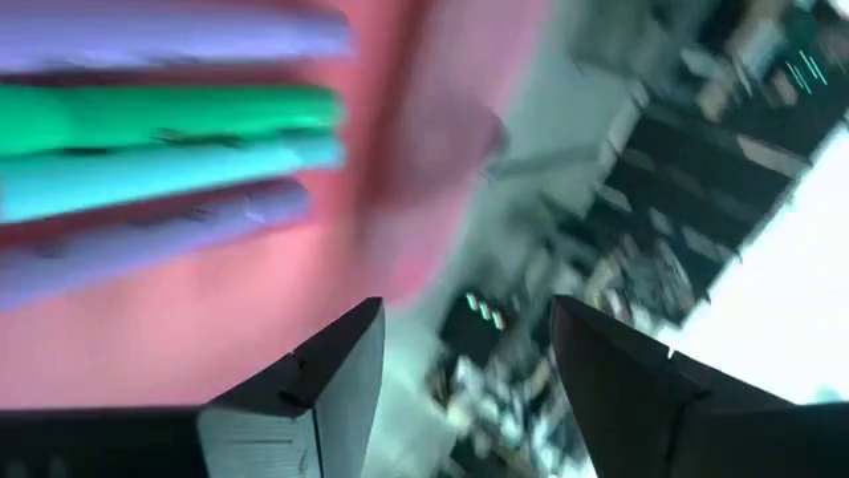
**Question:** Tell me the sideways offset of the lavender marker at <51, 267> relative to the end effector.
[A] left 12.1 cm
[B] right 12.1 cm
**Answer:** [A] left 12.1 cm

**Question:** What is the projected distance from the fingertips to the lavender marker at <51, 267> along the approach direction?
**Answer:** 1.6 cm

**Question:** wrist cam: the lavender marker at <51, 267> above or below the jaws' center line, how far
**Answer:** up 0.5 cm

